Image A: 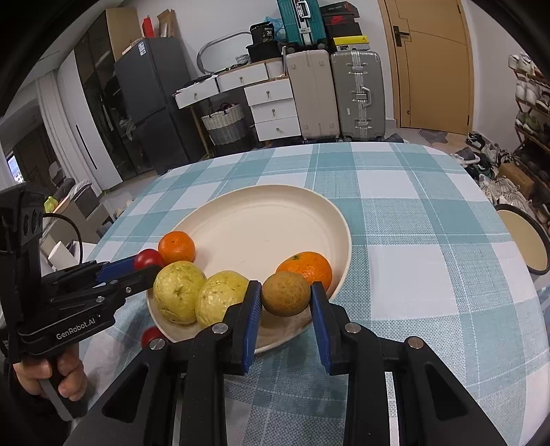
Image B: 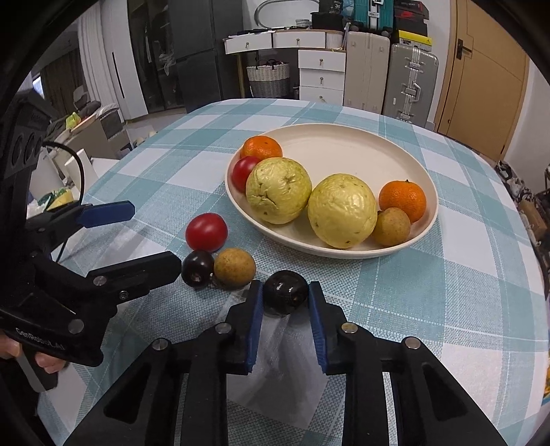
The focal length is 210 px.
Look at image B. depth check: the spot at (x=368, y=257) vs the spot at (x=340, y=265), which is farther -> the spot at (x=340, y=265)
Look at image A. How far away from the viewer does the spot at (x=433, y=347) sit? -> 11.1 cm
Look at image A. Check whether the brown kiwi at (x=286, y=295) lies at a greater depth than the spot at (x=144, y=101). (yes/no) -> no
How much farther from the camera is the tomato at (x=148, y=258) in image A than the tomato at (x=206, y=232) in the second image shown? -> 2.3 cm
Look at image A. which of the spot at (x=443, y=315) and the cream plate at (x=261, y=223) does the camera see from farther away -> the cream plate at (x=261, y=223)
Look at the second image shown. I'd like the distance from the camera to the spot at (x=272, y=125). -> 31.4 cm
